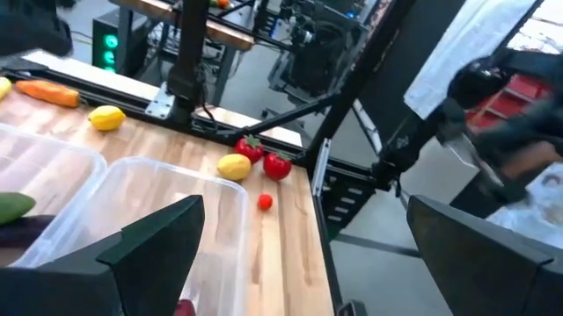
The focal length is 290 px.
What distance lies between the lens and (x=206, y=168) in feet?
2.143

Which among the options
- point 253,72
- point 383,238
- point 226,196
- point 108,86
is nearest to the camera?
point 226,196

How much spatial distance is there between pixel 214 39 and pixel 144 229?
1.680 metres

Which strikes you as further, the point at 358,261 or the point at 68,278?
the point at 358,261

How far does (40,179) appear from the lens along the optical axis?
47.2 centimetres

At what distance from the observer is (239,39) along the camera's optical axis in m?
1.561

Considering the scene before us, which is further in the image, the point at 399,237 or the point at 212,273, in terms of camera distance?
the point at 399,237

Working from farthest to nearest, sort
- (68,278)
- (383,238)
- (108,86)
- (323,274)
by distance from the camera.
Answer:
(383,238) → (108,86) → (323,274) → (68,278)

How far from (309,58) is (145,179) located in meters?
1.627

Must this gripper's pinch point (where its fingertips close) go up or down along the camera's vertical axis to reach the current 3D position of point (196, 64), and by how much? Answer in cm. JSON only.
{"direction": "up", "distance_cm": 22.4}

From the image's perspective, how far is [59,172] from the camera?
1.629ft

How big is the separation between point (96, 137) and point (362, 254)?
5.648 feet

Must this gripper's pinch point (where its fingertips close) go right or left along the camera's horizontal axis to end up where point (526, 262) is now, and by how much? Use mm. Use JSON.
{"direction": "right", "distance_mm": 42}

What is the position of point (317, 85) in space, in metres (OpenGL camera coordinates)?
(0.236, 0.522, -1.984)

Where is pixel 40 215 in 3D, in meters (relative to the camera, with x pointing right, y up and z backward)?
(-0.338, -0.077, -0.393)

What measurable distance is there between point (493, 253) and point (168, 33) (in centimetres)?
309.1

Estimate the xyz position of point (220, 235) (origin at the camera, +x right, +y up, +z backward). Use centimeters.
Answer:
(-11.6, -13.9, -52.4)

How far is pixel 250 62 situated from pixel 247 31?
71.48 inches

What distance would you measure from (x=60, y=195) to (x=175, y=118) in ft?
1.007

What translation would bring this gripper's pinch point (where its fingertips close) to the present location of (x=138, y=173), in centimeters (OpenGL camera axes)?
(-21.2, 0.1, -28.6)

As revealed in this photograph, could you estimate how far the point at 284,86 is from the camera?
2173 mm

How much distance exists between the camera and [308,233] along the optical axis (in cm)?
61.8

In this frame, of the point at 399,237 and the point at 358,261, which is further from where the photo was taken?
the point at 399,237

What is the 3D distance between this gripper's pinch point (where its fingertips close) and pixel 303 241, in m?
0.508

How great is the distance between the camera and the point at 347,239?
193.6 centimetres

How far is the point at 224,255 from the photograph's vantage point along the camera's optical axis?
0.495 meters

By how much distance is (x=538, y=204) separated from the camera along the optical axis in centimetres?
163.7
